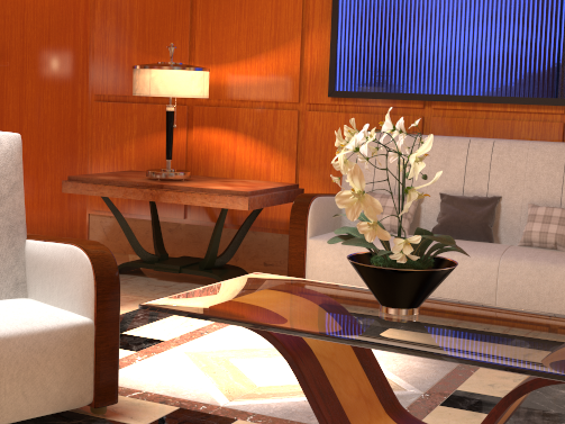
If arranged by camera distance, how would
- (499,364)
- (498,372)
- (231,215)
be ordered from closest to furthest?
(499,364) < (498,372) < (231,215)

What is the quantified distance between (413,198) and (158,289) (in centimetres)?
319

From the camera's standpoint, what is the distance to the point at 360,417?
3.02 metres

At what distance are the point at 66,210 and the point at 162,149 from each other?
1.25 meters

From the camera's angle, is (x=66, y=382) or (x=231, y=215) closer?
(x=66, y=382)

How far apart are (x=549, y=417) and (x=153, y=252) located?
12.0 ft

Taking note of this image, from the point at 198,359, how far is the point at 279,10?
271 cm

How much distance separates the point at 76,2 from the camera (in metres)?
7.26

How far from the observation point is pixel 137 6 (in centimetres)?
661

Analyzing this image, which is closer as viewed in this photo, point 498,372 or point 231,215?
point 498,372

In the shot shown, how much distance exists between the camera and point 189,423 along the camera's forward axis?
135 inches

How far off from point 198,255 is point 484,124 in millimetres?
2109

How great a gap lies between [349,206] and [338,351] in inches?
24.8

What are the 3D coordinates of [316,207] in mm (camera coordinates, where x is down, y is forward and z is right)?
(-25, 5470, 184)

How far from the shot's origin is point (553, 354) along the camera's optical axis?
2.60m

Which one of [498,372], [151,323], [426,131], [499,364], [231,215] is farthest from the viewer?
[231,215]

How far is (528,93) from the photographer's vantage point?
18.1 ft

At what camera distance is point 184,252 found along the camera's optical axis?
21.9ft

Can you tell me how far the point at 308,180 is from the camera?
6.19 meters

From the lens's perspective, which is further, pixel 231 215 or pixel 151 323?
pixel 231 215

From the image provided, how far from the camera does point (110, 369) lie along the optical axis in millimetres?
3435

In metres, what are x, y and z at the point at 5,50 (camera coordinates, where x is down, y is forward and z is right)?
(-1.24, 7.59, -2.13)

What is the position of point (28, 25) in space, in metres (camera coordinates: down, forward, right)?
(-1.41, 7.47, -1.92)
